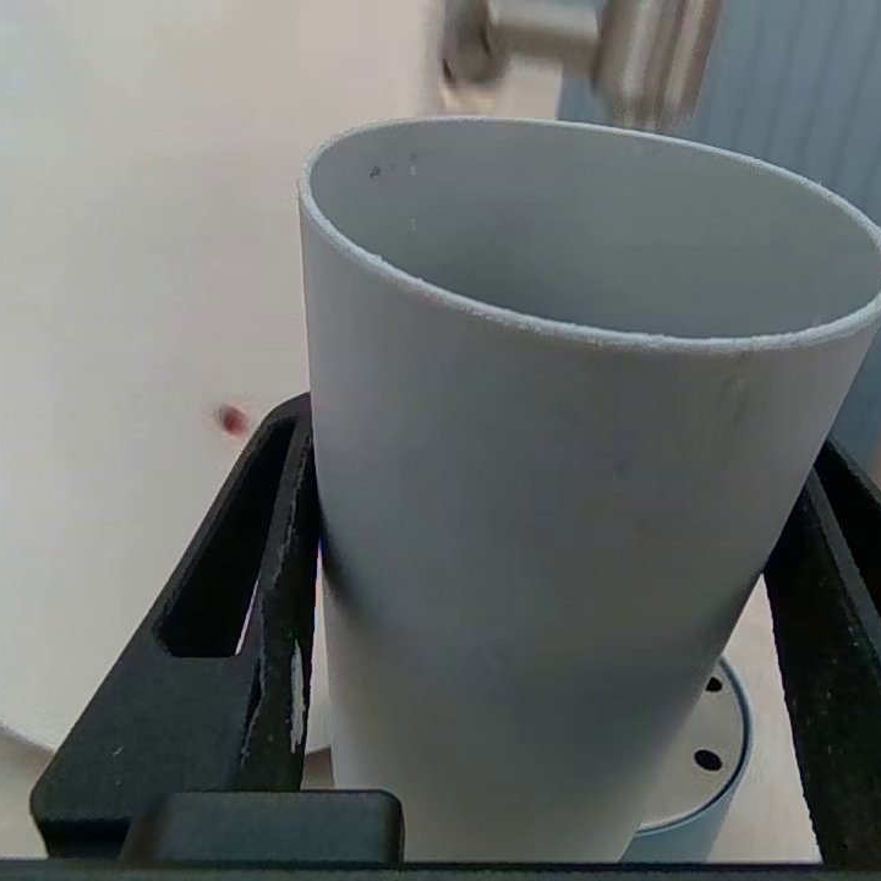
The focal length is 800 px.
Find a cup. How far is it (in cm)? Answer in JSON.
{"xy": [567, 488], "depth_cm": 7.7}
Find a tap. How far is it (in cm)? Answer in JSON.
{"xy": [640, 48], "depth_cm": 18.6}
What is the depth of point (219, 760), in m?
0.069
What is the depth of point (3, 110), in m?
0.170
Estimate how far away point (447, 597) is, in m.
0.091
